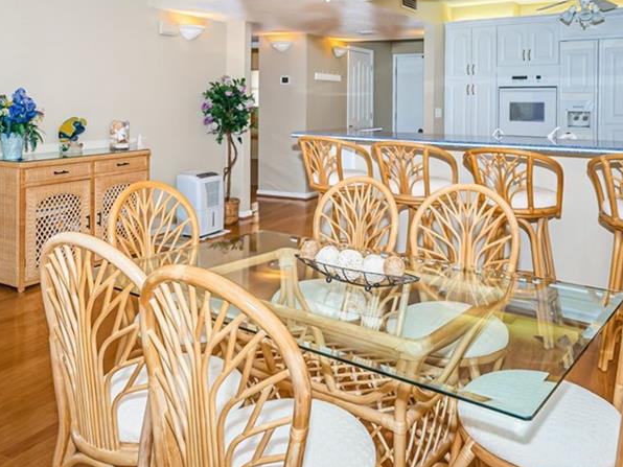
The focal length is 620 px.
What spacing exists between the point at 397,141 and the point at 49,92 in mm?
2749

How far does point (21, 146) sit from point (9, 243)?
2.11 ft

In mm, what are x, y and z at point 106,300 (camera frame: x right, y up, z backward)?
(-481, -136, -1582)

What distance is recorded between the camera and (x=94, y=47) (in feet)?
16.0

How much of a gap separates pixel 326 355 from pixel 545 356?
1.76 ft

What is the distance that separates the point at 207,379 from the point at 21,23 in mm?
4005

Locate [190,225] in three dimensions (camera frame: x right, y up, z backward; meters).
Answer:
(-0.43, 0.06, -2.35)

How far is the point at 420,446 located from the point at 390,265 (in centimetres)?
52

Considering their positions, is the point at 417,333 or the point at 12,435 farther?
the point at 12,435

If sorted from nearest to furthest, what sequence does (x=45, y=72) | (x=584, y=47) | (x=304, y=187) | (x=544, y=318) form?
(x=544, y=318), (x=45, y=72), (x=584, y=47), (x=304, y=187)

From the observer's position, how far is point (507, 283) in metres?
2.09

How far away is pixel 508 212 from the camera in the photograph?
2.21 meters

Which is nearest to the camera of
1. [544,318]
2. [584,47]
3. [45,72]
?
[544,318]

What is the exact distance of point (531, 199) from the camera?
2.96 m

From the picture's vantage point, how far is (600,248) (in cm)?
340

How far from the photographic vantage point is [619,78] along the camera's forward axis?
5.62 m

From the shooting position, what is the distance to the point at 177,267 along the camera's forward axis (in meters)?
1.23

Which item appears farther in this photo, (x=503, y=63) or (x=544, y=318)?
(x=503, y=63)

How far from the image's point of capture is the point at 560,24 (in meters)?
5.81

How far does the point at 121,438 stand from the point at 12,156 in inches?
124

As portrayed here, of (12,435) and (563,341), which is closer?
(563,341)

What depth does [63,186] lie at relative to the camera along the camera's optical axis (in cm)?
439

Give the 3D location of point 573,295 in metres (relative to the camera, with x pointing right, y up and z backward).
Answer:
(0.84, -0.17, -2.02)
